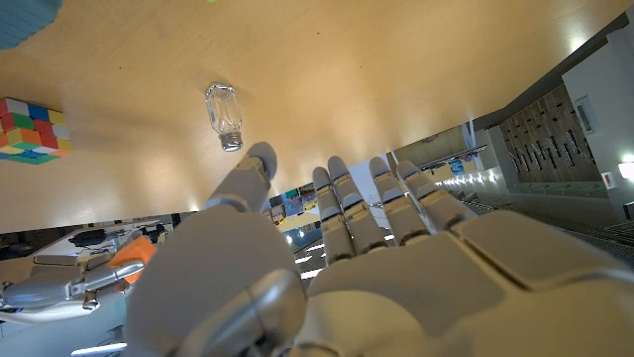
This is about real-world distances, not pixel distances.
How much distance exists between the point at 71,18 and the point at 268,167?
26.6 centimetres

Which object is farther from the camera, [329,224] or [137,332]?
[329,224]

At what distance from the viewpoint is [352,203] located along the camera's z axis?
0.153 metres

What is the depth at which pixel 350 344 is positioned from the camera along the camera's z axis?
6.4 cm

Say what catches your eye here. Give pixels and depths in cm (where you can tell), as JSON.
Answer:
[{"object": "salt shaker", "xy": [223, 115], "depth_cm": 35.6}, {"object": "orange block", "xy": [141, 249]}]

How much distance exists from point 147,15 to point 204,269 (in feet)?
0.953

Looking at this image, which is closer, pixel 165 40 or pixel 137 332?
pixel 137 332

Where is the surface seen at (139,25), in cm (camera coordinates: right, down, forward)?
(-19.4, -16.3, 23.7)

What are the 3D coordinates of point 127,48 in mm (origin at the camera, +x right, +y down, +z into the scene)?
(-222, -151, 255)

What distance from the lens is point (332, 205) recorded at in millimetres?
157

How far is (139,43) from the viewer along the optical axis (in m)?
0.254

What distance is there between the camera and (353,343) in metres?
0.064

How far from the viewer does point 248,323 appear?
0.205 ft

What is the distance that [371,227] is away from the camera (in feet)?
0.446

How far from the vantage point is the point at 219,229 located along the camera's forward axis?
7.6 cm

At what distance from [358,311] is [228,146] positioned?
35.4 centimetres
